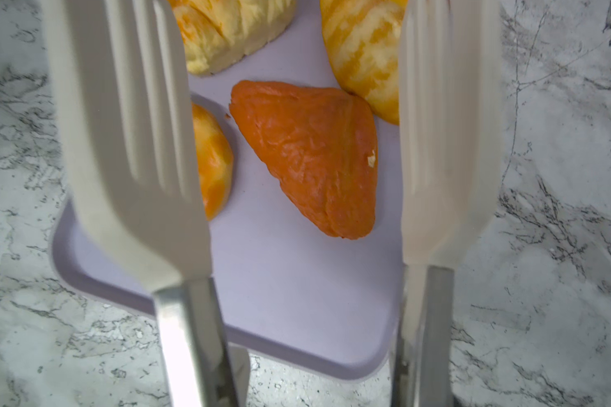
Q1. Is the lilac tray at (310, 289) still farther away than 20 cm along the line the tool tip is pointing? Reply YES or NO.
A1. NO.

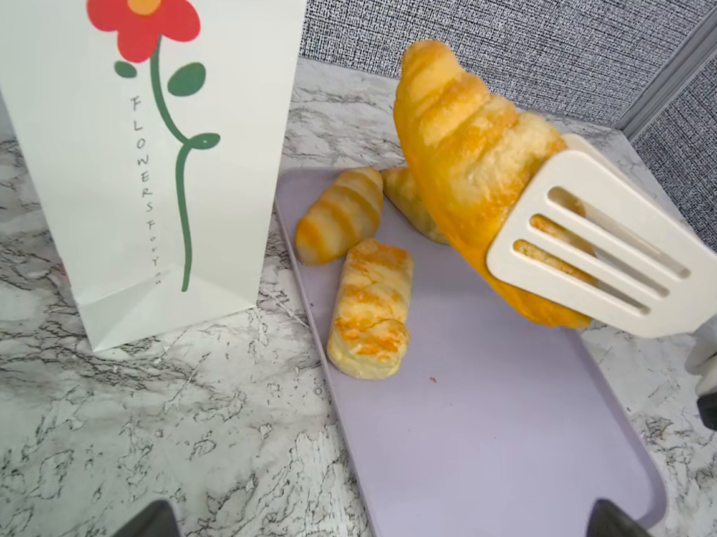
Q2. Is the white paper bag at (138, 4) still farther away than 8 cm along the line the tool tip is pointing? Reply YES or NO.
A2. YES.

